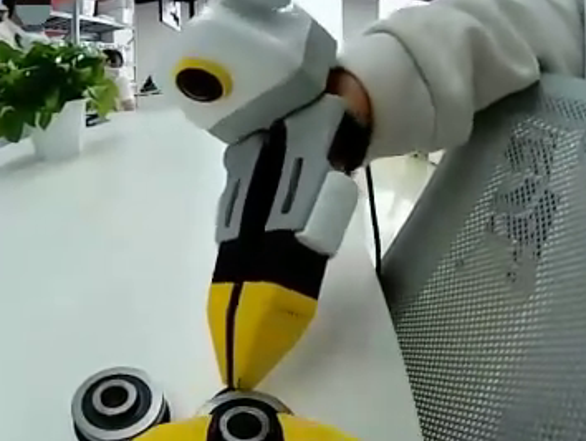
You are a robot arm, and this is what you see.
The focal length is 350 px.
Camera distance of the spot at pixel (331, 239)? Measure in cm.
I'd estimate 13.9 cm.

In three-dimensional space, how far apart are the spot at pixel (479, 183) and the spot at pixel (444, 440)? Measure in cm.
Close to 16.9 cm.

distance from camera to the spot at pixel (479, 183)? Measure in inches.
About 8.9 in.

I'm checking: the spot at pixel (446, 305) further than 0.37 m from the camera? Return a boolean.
False

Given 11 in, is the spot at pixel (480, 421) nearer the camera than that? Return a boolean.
True

